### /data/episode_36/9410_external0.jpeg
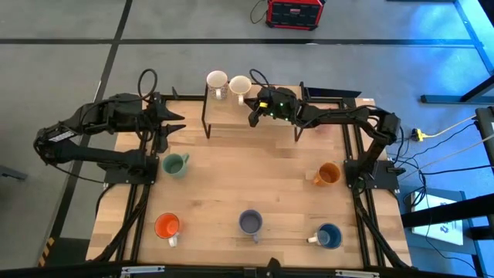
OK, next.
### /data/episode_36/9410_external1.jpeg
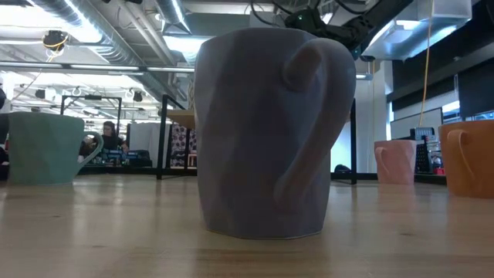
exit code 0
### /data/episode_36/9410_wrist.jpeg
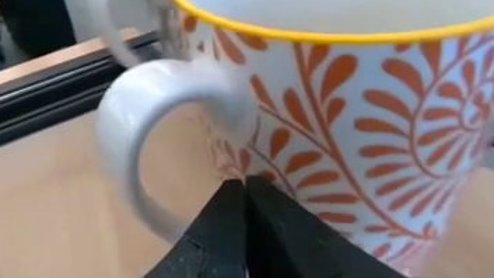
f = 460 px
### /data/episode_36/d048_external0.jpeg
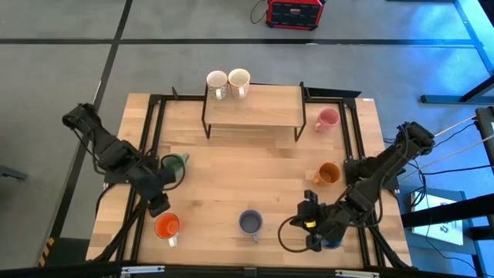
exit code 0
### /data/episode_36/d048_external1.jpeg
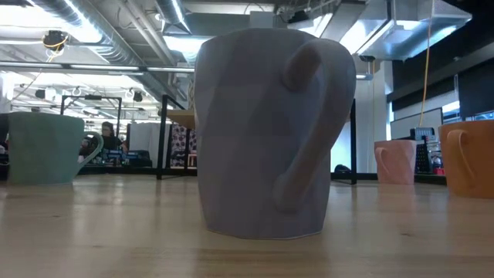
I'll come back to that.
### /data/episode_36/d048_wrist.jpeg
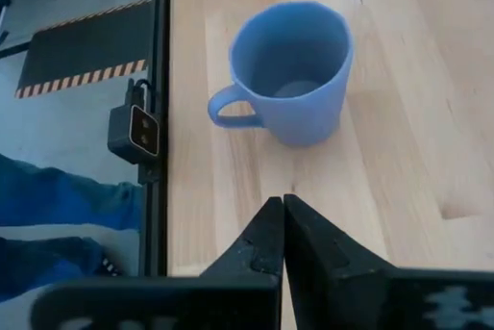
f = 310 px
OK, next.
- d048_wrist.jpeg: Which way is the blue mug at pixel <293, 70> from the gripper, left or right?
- Right
